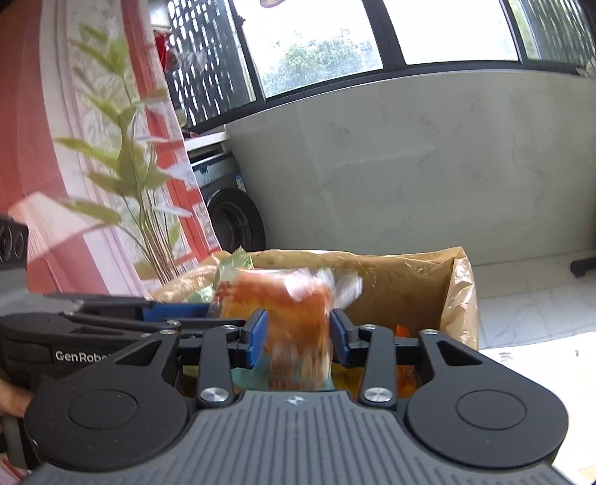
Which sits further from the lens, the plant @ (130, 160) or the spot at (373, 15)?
The spot at (373, 15).
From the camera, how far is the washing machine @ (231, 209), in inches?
51.3 inches.
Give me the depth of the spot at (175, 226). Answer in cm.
71.5 centimetres.
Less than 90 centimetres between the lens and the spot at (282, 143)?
No.
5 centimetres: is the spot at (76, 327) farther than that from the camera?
Yes.
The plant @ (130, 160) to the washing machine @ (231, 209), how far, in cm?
72.7 centimetres.
